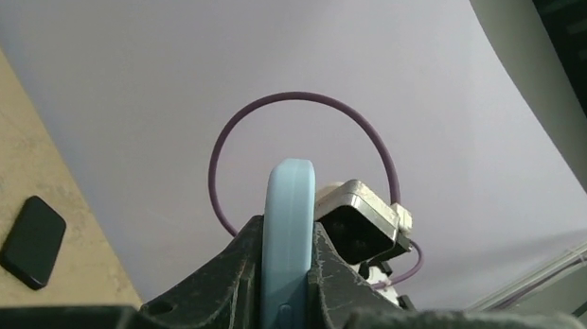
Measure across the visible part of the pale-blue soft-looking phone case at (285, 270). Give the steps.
True size ~ 1.1 cm
Opposite edges: (261, 269), (306, 271)
Size in the image = sqrt((306 - 261)**2 + (271 - 269)**2) = 45 px
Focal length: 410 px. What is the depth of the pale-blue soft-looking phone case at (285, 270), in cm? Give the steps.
Distance = focal length * true size / size in the image = 410 * 1.1 / 45 = 10.0 cm
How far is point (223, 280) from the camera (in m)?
0.089
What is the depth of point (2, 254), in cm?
51.2
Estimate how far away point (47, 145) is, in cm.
75.4
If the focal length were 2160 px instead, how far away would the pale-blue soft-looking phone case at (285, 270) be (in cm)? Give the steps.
Distance = focal length * true size / size in the image = 2160 * 1.1 / 45 = 52.8 cm
